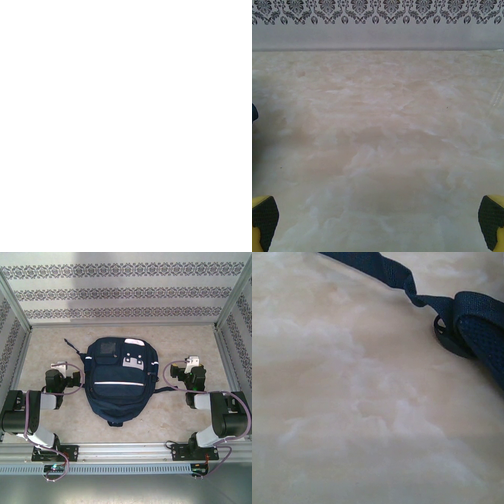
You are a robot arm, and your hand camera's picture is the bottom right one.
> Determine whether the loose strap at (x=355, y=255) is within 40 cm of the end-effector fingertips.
yes
